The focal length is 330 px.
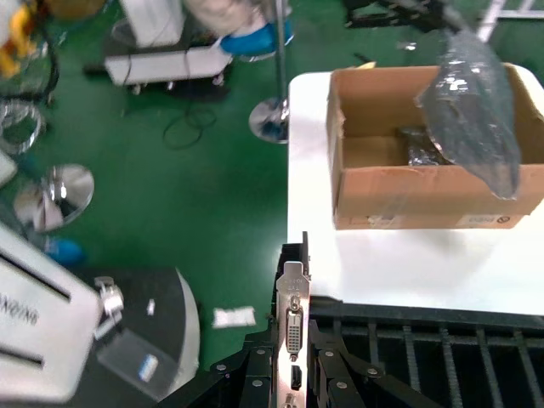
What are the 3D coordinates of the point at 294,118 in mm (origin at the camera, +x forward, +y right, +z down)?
(790, 49, -208)

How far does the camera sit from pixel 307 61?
216.7cm

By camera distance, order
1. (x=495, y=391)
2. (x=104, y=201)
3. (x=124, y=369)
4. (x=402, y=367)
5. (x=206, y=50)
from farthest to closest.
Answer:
(x=206, y=50) > (x=104, y=201) > (x=124, y=369) > (x=402, y=367) > (x=495, y=391)

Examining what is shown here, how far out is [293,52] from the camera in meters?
2.25

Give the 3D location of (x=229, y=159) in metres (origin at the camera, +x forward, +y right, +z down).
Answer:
(1.693, -0.227, -0.237)

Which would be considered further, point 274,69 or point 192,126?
point 274,69

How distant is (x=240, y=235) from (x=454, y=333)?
1.11 m

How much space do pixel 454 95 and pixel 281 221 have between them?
1.16 m

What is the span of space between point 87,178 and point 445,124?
5.765ft

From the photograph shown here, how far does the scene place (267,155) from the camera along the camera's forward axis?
168.9 cm

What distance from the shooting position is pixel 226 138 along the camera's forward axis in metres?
1.78

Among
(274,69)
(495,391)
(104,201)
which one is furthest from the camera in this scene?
(274,69)

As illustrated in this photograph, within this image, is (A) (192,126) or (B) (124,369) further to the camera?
(A) (192,126)

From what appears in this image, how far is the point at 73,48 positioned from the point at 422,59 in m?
2.48

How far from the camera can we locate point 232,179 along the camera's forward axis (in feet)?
5.28

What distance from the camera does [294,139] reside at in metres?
0.75

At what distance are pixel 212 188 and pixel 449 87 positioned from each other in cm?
135.8

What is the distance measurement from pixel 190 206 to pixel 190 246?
0.21m

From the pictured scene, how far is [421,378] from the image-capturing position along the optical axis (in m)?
0.38

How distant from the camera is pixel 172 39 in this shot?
1.82 metres

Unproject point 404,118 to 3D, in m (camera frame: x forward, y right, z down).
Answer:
(0.683, 0.268, -0.180)

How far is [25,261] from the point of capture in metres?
0.72
